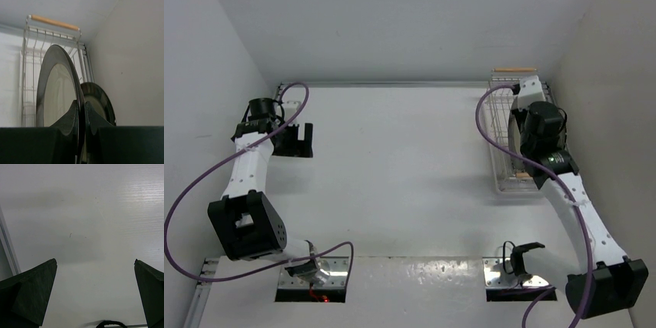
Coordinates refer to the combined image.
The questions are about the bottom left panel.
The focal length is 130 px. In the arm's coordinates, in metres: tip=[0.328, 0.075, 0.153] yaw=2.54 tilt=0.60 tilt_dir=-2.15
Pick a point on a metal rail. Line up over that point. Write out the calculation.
Metal rail: at (4, 239)
Where the gripper would land: (98, 236)
Gap right in the image ≈ -0.209 m
Gap up in the image ≈ -0.003 m
Image right, in the arm's axes = (cos(yaw), sin(yaw)) = (cos(2.54), sin(2.54)) = (-0.824, 0.566)
Image up, in the arm's axes = (-sin(yaw), cos(yaw)) = (-0.566, -0.824)
Move = gap right × image right + gap up × image up = -0.209 × (-0.824, 0.566) + (-0.003) × (-0.566, -0.824) = (0.174, -0.116) m
New position = tip + move = (0.328, 0.075) + (0.174, -0.116) = (0.502, -0.041) m
Distance to move = √(0.174² + (-0.116)²) = 0.209 m
Lined up before the move (within 0.02 m)? 0.209 ≥ 0.02, so no
